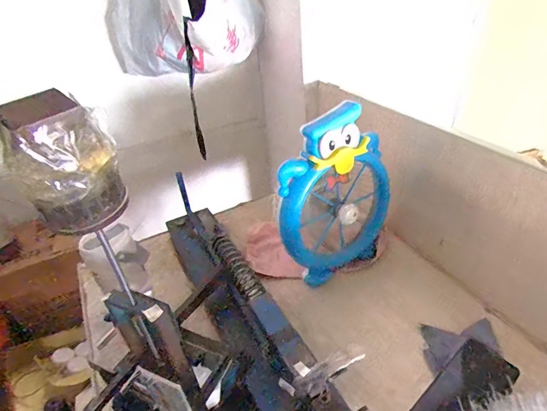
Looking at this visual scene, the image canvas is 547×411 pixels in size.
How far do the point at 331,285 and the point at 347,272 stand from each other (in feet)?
0.134

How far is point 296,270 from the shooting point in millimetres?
773

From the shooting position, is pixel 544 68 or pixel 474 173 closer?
pixel 474 173

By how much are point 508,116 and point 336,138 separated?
185.8 cm

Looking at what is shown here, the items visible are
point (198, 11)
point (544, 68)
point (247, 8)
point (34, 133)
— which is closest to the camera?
point (34, 133)

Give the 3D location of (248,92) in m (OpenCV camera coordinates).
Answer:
(-0.081, -0.373, 1.272)

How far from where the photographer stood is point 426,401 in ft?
1.663

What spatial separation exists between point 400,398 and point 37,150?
529 millimetres

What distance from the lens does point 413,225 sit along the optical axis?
0.747m

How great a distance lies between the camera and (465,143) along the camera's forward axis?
576 millimetres

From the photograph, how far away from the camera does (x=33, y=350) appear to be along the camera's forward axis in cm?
98.9

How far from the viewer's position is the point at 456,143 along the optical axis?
0.588 metres

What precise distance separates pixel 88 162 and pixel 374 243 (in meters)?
0.610

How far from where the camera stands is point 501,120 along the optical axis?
2021 mm

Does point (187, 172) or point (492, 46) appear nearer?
point (187, 172)

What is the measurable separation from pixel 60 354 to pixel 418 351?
0.897 metres

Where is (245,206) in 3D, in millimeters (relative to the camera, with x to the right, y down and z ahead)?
(-70, 3, 978)

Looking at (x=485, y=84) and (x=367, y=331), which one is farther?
(x=485, y=84)

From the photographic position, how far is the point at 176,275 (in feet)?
2.666

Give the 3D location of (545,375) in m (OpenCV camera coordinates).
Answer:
(0.415, 0.258, 0.565)

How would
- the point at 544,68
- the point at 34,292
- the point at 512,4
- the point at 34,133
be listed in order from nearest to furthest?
1. the point at 34,133
2. the point at 34,292
3. the point at 512,4
4. the point at 544,68

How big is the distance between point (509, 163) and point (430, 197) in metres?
0.178

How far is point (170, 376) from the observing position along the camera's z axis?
16.74 inches
